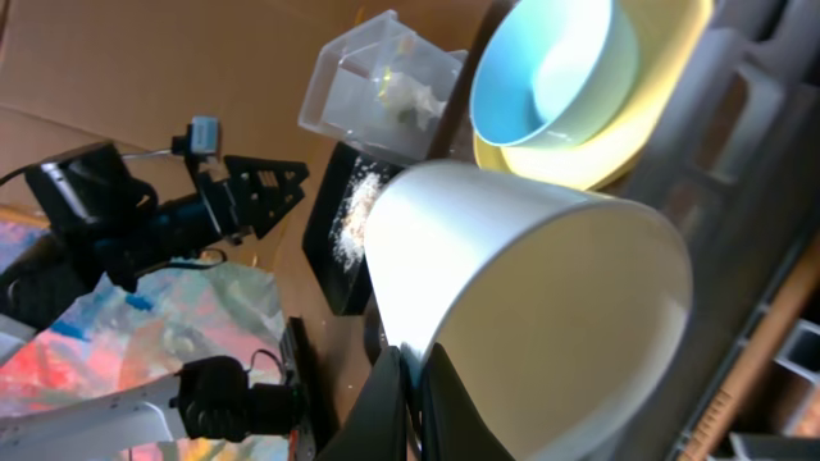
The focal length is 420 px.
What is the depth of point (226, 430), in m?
0.48
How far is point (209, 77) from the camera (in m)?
0.88
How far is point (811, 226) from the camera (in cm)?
15.5
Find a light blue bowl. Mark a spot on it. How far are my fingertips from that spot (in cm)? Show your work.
Where the fingertips would meet: pixel (405, 381), depth: about 9.5 cm
Light blue bowl: pixel (556, 71), depth: about 31.1 cm
Ahead = object depth - fingertip depth = 31.1 - 9.5 = 21.6 cm
Right of the fingertips: about 11.3 cm
Down from the fingertips: about -15.3 cm
Total distance = sqrt(ahead^2 + right^2 + down^2) = sqrt(21.6^2 + 11.3^2 + (-15.3)^2) = 28.8 cm
